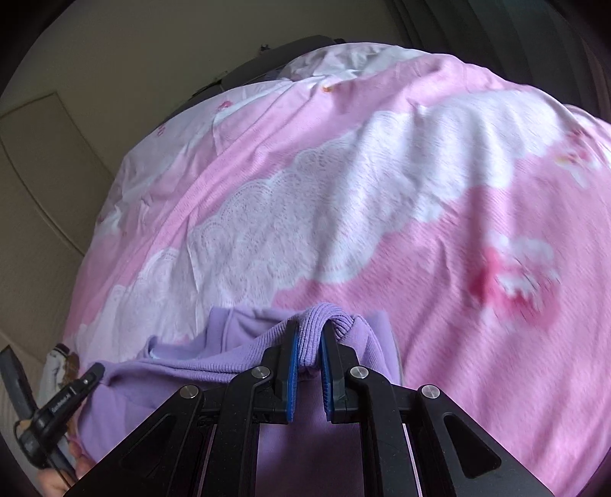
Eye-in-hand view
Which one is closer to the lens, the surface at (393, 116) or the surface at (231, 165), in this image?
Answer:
the surface at (393, 116)
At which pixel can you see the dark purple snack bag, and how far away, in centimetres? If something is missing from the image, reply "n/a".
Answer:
n/a
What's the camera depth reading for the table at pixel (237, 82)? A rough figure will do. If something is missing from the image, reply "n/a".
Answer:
n/a
